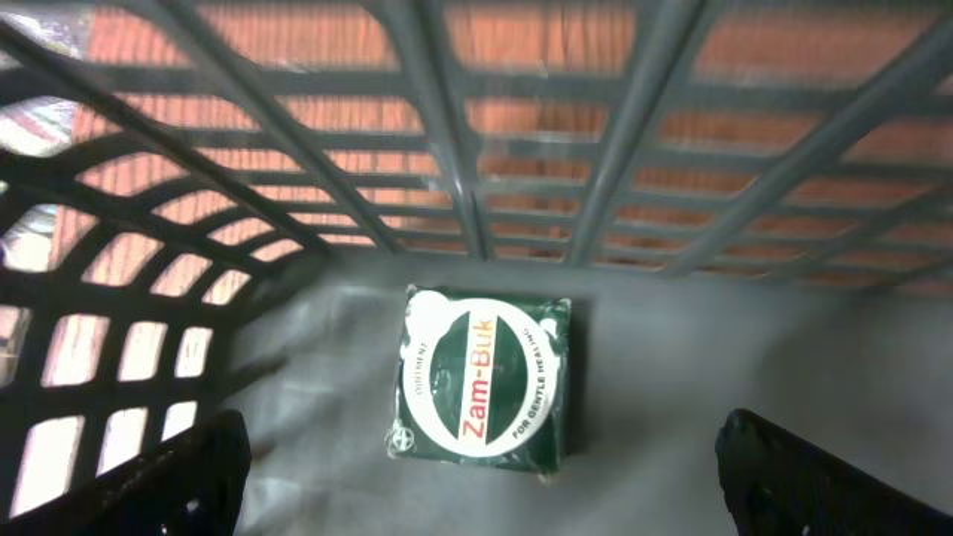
> Hey, is the dark green ointment box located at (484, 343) within 7 in of your fingertips right now? Answer yes or no.
yes
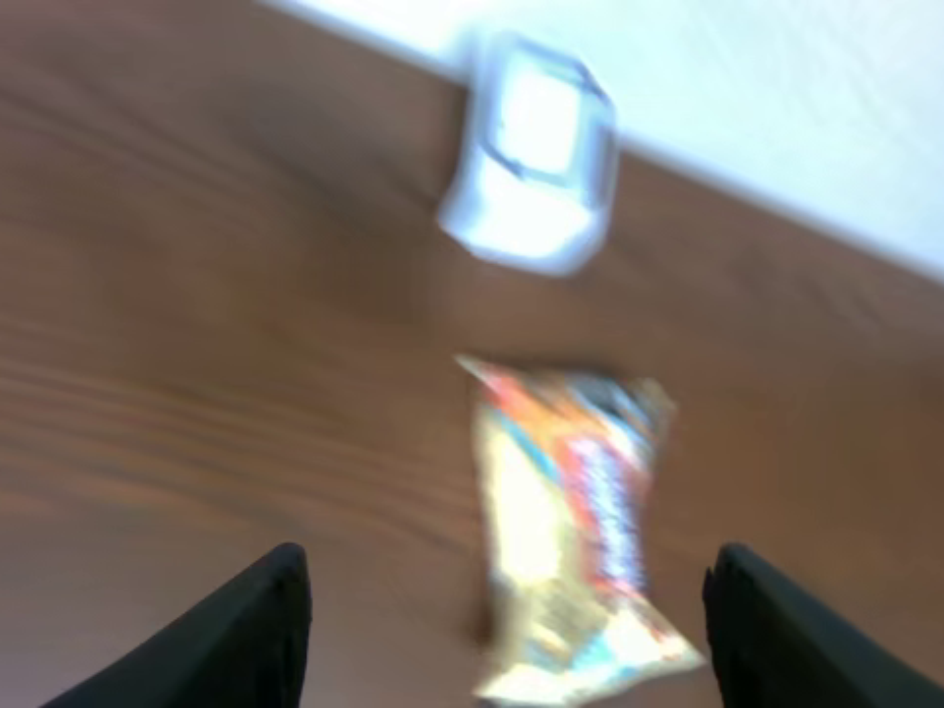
> Hey, is the snack bag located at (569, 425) within 30 in of your fingertips right now? Answer yes or no.
yes
